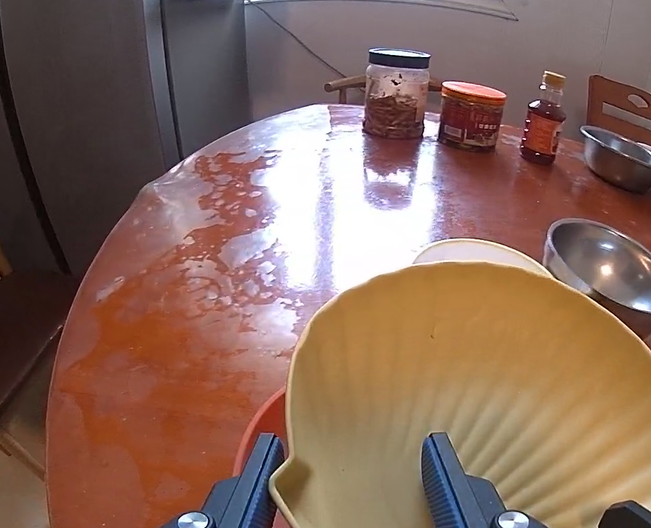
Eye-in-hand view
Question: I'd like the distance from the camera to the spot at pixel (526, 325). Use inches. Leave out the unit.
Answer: 5.8

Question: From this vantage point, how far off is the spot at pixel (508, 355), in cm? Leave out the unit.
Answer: 14.6

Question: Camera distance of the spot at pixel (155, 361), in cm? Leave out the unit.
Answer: 26.1

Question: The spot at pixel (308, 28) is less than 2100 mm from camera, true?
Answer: Yes.

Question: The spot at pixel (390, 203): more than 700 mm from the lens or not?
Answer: No.

